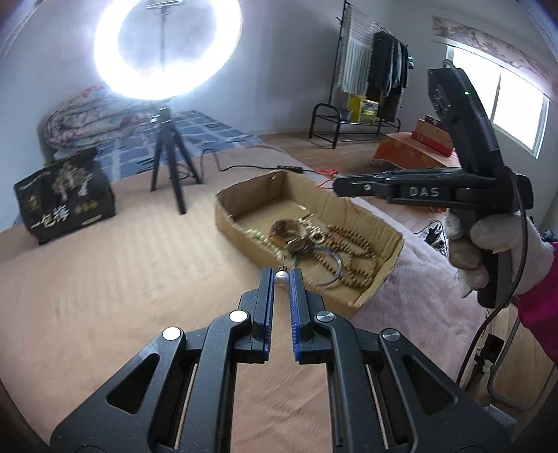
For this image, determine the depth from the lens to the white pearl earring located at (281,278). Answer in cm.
14.4 cm
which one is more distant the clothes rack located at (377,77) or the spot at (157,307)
the clothes rack located at (377,77)
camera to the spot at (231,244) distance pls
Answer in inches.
12.9 in
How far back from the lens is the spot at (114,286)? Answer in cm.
22.8 cm
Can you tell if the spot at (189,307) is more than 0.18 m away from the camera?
yes
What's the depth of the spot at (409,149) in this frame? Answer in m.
1.354 m
